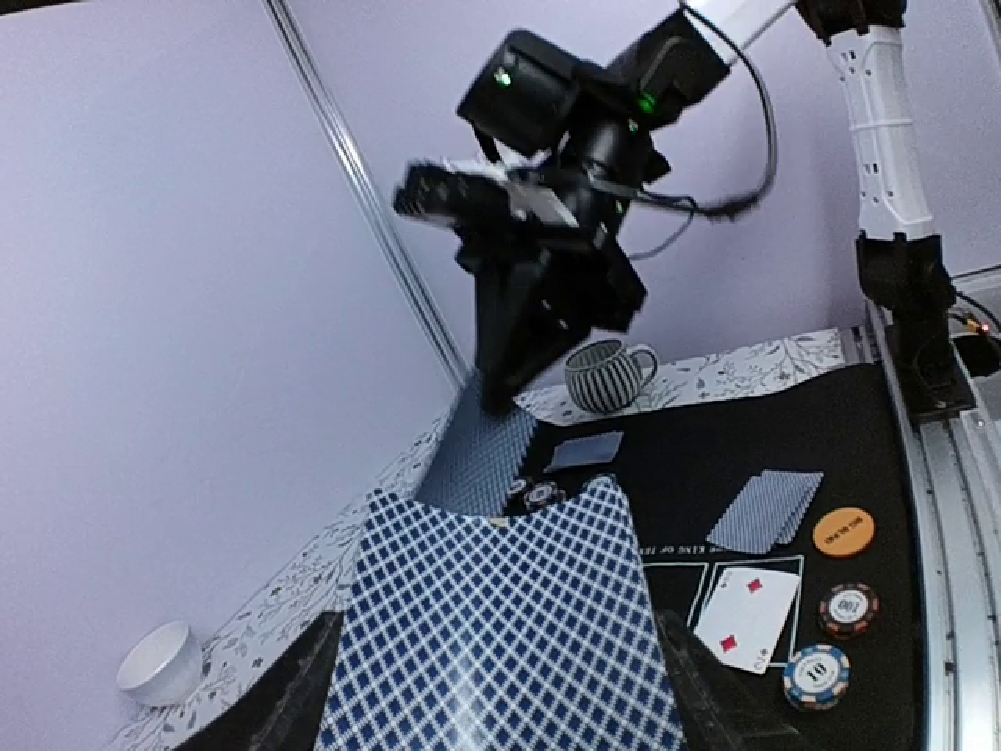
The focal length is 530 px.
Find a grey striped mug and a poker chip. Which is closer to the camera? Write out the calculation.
Grey striped mug: pixel (602, 374), depth ≈ 67.7 cm
Poker chip: pixel (818, 671), depth ≈ 23.1 cm
Depths: 23.1 < 67.7
Closer to the camera: poker chip
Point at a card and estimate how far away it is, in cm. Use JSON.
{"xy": [742, 621], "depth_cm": 30.8}
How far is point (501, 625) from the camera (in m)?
0.089
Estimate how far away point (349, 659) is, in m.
0.080
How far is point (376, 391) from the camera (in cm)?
90.1
